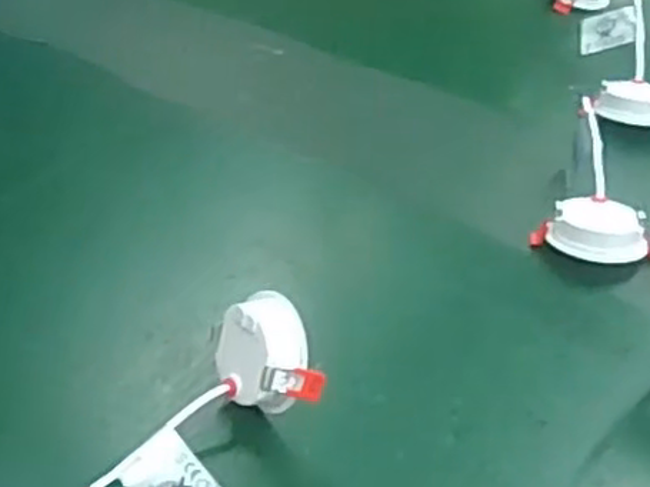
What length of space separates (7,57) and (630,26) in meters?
0.61

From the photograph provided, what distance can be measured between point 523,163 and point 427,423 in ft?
0.98

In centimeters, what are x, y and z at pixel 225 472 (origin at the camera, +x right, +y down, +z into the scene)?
(-5.9, 13.3, 54.9)

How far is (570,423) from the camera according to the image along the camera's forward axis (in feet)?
1.93

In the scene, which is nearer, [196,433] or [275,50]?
[196,433]

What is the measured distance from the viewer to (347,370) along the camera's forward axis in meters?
0.63

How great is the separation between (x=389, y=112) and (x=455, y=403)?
354mm

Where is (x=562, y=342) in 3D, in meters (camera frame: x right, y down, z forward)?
(0.159, 0.066, 0.647)

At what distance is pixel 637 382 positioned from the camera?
61.4cm

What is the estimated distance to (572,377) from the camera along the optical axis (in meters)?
0.62

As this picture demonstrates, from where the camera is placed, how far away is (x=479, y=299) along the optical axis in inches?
27.59

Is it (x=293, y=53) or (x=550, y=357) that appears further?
(x=293, y=53)

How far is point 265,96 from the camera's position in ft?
2.95

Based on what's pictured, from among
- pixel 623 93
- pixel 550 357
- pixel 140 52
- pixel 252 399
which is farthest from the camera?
pixel 140 52

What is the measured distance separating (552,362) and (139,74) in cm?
49.7

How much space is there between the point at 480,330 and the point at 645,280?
128mm

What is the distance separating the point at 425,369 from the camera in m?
0.63

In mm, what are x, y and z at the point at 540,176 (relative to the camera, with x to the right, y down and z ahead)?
(180, -57, 790)

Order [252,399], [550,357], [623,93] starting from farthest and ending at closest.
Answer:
1. [623,93]
2. [550,357]
3. [252,399]

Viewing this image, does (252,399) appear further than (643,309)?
No

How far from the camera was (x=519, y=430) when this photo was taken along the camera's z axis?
23.07 inches

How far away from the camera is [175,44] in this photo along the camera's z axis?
3.133ft

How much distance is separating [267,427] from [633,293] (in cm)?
28.4
